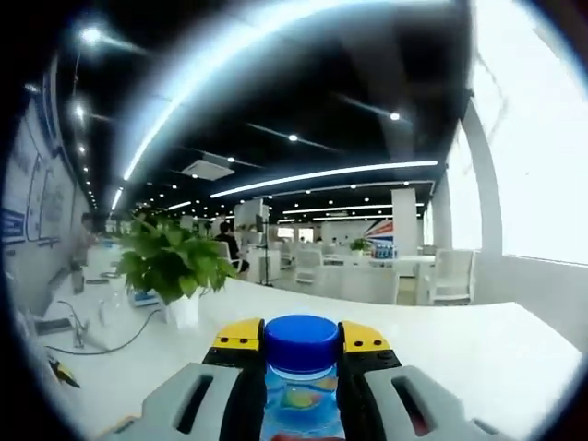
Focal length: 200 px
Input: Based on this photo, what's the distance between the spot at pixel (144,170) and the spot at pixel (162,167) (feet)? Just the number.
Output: 2.0
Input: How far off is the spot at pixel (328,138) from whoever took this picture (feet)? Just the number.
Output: 10.0
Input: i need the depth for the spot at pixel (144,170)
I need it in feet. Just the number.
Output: 11.9
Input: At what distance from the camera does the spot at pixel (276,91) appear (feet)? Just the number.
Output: 7.0
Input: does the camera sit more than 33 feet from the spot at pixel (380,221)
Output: no
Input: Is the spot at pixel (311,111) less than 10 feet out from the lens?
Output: yes
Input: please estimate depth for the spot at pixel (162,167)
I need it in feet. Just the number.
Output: 12.0
